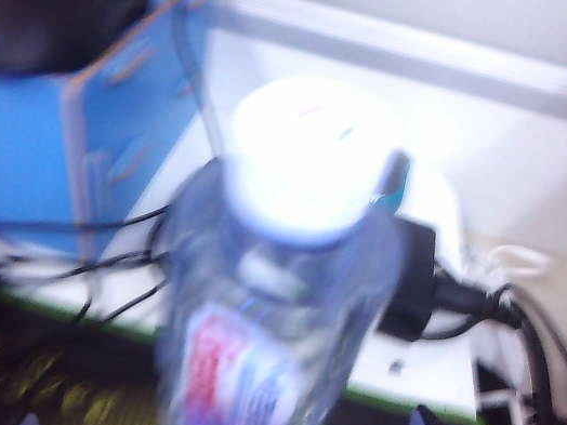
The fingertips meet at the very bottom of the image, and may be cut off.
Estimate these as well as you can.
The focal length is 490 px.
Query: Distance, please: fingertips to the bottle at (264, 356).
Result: The gap is 17 mm.
